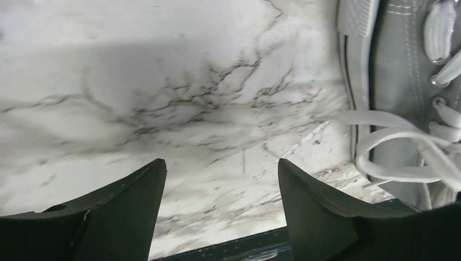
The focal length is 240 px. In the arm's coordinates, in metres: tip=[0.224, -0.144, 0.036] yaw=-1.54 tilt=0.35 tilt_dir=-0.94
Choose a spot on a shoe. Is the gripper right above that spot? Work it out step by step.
Shoe: pixel (400, 33)
Spot straight below the gripper: (212, 138)
Error right in the image ~ 0.091 m
Error up in the image ~ 0.074 m
Image right, in the arm's axes = (cos(yaw), sin(yaw)) = (cos(-1.54), sin(-1.54)) = (0.031, -1.000)
Image up, in the arm's axes = (-sin(yaw), cos(yaw)) = (1.000, 0.031)
Move = error right * image right + error up * image up = 0.091 * (0.031, -1.000) + 0.074 * (1.000, 0.031) = (0.077, -0.089) m
New position = tip + move = (0.224, -0.144) + (0.077, -0.089) = (0.301, -0.233) m
Length of the move = sqrt(0.077**2 + (-0.089)**2) = 0.118 m
Lined up (within 0.02 m)? 0.118 >= 0.02, so no
